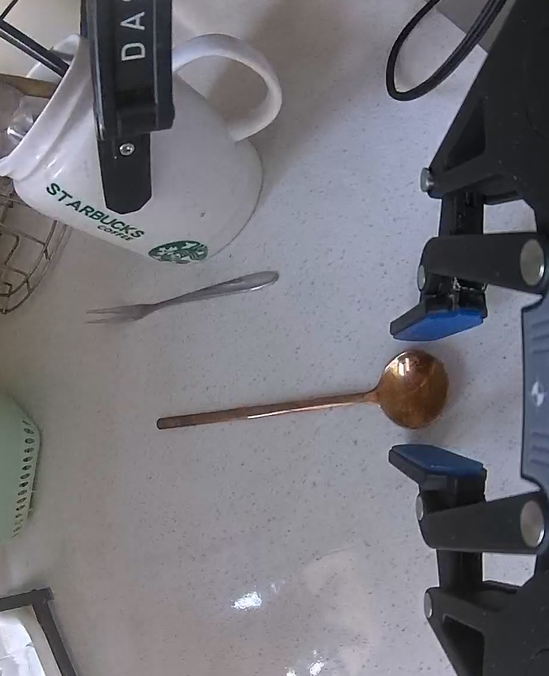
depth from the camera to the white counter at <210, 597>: 20.7 centimetres
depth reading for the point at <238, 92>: 26.5 centimetres
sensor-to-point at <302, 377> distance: 20.3 centimetres
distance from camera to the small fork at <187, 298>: 25.0 centimetres
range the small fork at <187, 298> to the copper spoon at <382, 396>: 12.7 centimetres
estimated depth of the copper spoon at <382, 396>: 17.8 centimetres
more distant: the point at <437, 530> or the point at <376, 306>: the point at <376, 306>
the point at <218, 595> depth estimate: 20.5 centimetres
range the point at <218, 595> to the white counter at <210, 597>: 0.5 centimetres
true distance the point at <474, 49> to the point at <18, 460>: 39.0 centimetres
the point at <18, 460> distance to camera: 27.6 centimetres
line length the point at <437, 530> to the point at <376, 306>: 11.8 centimetres
